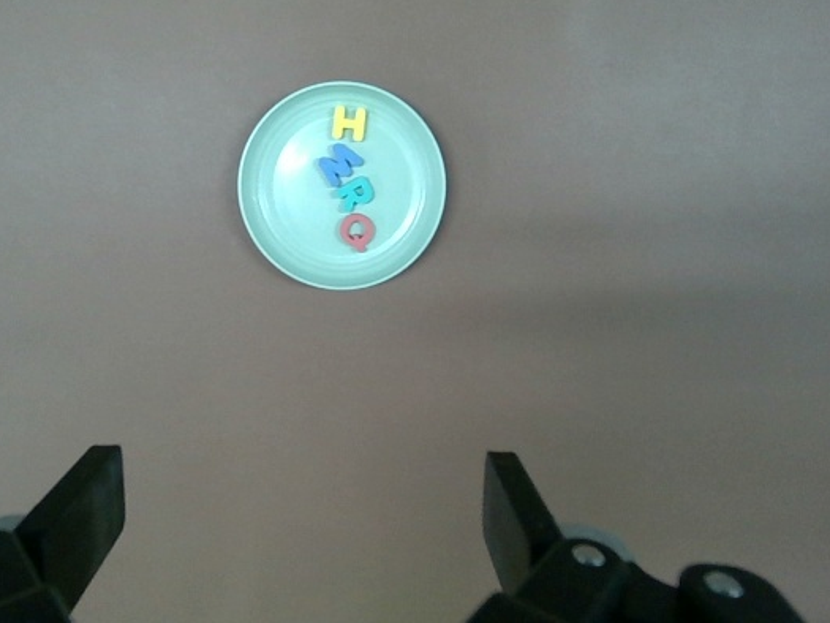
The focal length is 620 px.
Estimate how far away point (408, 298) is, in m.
0.63
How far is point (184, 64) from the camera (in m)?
0.60
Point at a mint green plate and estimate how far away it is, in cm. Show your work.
Location: (343, 220)
Edges: (239, 185), (445, 185)
Size in pixels = 445 - 239 = 206 px
Physical size ≈ 19.8 cm
Distance from the camera = focal length × physical size / size in pixels = 620 × 19.8 / 206 = 59.6 cm
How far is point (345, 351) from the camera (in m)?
0.64
